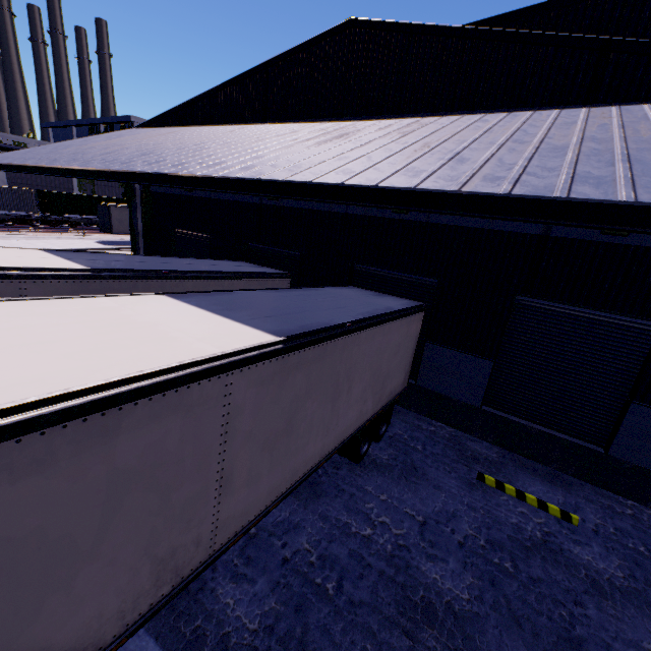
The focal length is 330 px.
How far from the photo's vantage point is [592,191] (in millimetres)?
2992

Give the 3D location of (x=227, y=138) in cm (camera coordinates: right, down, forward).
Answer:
(-267, -508, 887)

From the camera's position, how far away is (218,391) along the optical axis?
3385mm

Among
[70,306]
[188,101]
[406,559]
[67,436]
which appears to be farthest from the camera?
[188,101]

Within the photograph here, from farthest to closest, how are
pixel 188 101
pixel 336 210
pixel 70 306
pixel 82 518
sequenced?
1. pixel 188 101
2. pixel 336 210
3. pixel 70 306
4. pixel 82 518

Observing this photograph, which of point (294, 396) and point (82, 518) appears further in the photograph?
point (294, 396)

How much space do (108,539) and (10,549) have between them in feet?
2.38

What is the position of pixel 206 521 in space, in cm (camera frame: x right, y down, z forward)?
(-138, 228, 380)

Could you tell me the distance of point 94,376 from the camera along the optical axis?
2.47 meters

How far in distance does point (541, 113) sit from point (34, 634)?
1041 cm

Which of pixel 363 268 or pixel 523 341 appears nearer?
pixel 523 341

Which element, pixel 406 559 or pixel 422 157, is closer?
pixel 422 157

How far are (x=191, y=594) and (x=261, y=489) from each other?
6.87ft

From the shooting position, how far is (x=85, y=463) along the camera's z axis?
2426mm

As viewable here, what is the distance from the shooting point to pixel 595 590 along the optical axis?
236 inches

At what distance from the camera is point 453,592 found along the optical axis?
18.3ft

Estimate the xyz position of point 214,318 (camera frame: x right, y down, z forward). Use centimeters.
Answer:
(-155, -9, 453)

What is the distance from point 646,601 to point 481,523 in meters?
2.80

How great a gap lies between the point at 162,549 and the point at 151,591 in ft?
1.52

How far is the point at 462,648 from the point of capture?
479 centimetres

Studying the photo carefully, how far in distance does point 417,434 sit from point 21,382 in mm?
9818

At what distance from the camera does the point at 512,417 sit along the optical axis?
30.6 ft

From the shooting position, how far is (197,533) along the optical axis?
3.72 metres
